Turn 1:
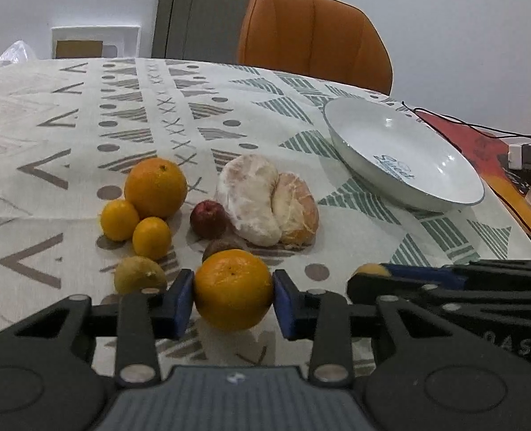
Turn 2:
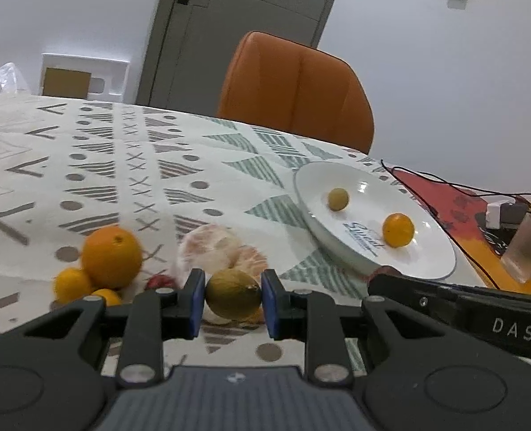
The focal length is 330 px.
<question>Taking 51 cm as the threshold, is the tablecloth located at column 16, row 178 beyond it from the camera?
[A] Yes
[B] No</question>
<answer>B</answer>
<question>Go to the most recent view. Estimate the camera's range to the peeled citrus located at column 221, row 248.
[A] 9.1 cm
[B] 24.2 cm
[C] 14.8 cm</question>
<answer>B</answer>
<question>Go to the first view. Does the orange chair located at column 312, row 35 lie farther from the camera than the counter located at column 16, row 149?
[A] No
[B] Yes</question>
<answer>B</answer>
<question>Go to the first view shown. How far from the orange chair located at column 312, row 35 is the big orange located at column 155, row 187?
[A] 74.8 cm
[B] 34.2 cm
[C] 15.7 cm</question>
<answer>A</answer>
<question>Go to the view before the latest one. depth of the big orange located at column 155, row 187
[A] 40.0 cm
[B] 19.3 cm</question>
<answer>B</answer>
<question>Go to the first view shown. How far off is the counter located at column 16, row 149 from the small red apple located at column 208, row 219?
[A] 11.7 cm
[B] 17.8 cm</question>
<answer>B</answer>
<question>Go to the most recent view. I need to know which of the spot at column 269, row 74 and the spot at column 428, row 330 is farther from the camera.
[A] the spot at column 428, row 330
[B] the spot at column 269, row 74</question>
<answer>B</answer>
